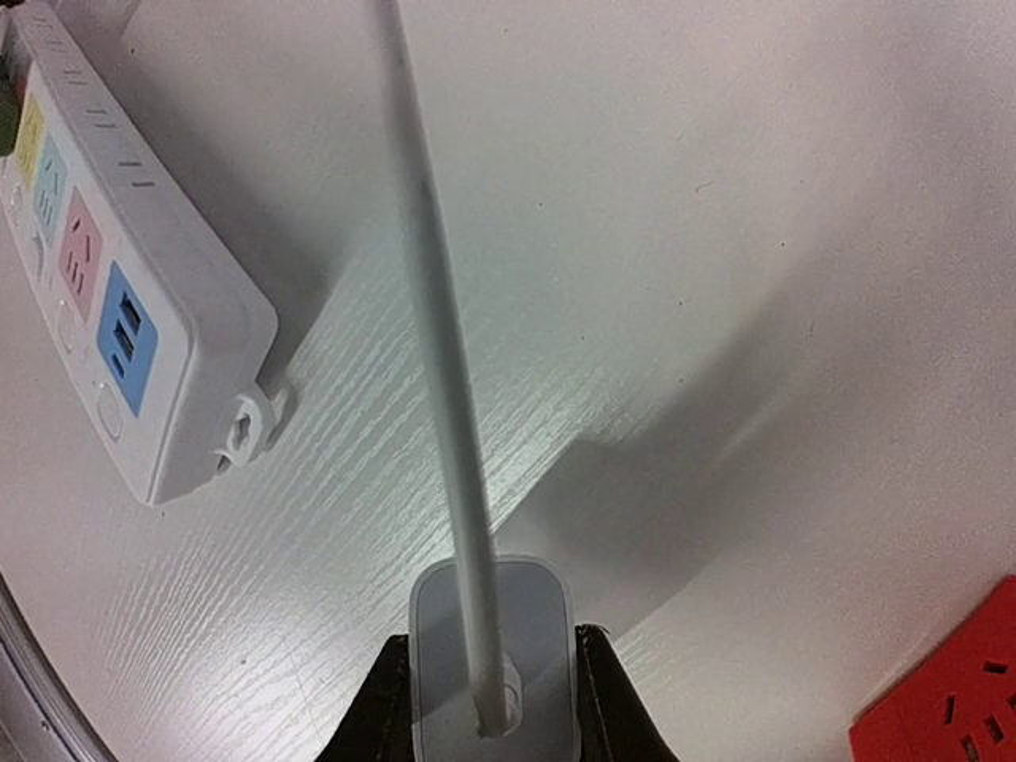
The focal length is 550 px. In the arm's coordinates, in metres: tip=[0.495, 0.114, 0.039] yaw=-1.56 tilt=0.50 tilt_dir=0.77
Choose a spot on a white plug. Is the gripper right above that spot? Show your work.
White plug: at (161, 324)
Spot straight below the gripper: (493, 660)
Gap right in the image: about -0.092 m
Gap up in the image: about 0.065 m
Image right, in the arm's axes = (cos(yaw), sin(yaw)) = (cos(-1.56), sin(-1.56)) = (0.011, -1.000)
Image up, in the arm's axes = (-sin(yaw), cos(yaw)) = (1.000, 0.011)
Move = gap right * image right + gap up * image up = -0.092 * (0.011, -1.000) + 0.065 * (1.000, 0.011) = (0.064, 0.093) m
Goal = tip + move = (0.495, 0.114) + (0.064, 0.093) = (0.559, 0.207) m
Distance to move = sqrt(0.064^2 + 0.093^2) = 0.113 m
Lined up (within 0.02 m)? 0.113 >= 0.02, so no
